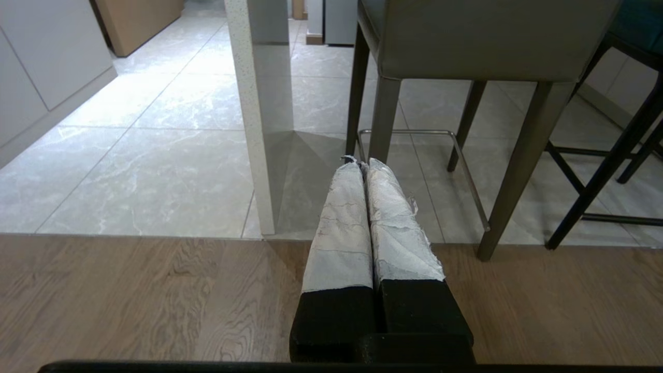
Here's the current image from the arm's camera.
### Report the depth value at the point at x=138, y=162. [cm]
123.0

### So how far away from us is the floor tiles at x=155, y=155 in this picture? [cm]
126.8

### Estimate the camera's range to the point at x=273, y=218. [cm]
96.6

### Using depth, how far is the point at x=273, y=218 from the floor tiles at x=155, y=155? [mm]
622

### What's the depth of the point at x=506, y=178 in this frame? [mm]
785

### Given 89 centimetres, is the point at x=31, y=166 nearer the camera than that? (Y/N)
N

